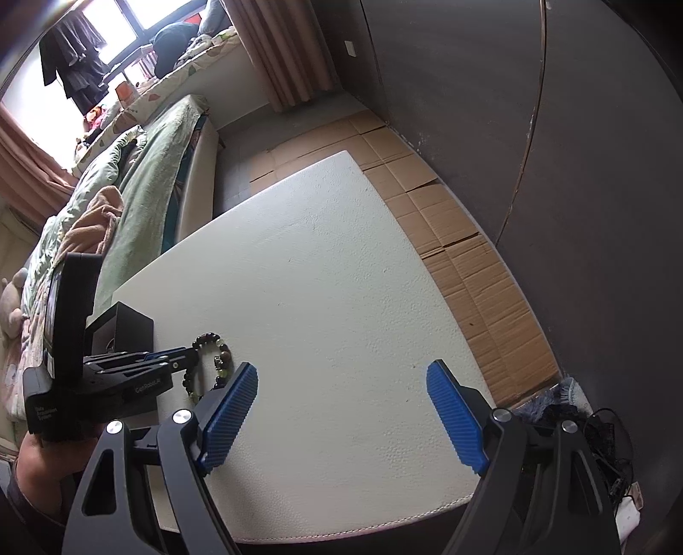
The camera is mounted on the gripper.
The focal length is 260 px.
How big is the depth gap between point <312, 70> and point <408, 241>, in m?
Answer:
0.923 meters.
which is deeper point <323, 366> or point <171, 229>
Answer:
Point <171, 229>.
How do point <396, 164> and point <343, 284> compare, which is closer to the camera?
Answer:
Point <343, 284>.
